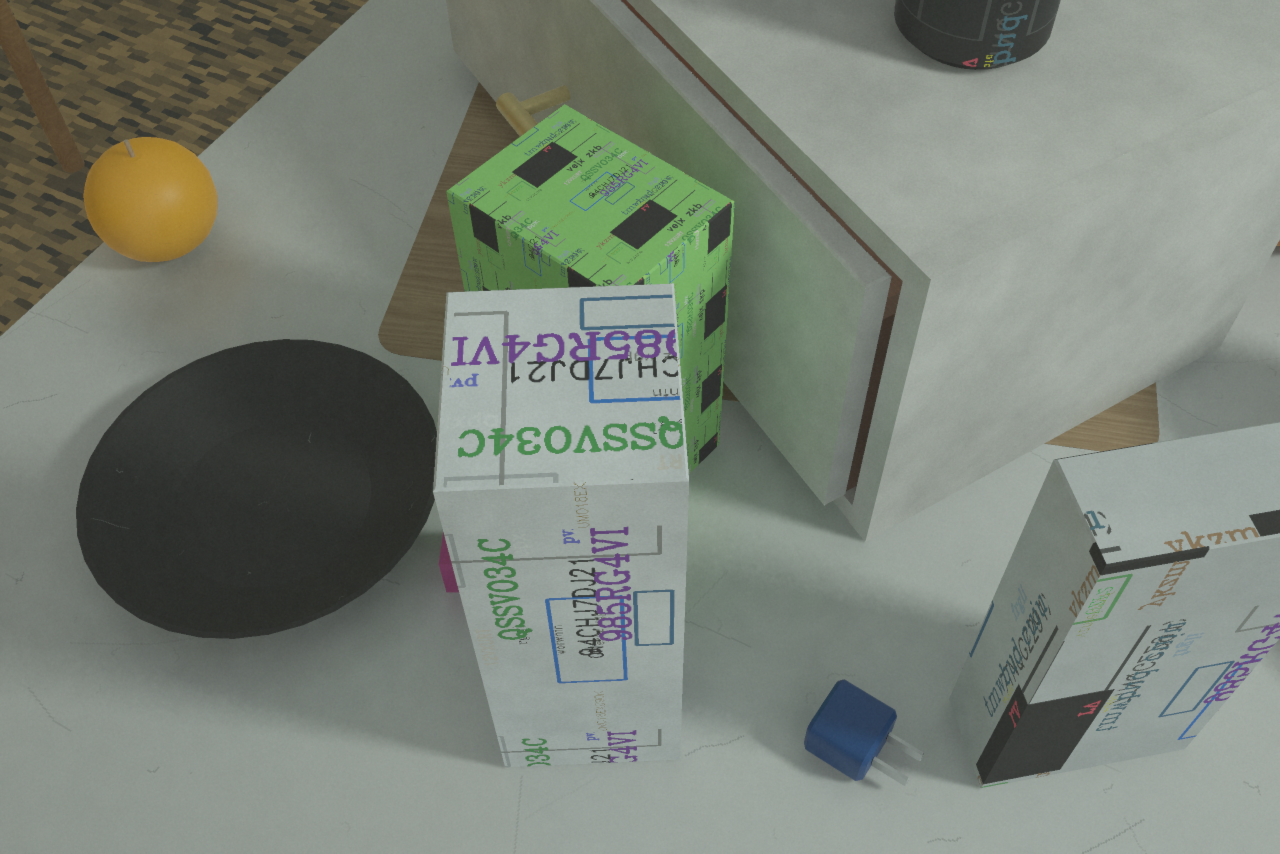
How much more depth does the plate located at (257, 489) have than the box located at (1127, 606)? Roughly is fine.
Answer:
207 millimetres
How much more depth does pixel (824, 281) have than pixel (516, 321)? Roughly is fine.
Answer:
95 millimetres
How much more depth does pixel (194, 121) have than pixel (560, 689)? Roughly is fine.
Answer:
1240 millimetres
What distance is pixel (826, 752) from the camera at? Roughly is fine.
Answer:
514 millimetres
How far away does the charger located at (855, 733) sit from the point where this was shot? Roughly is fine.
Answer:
508 millimetres
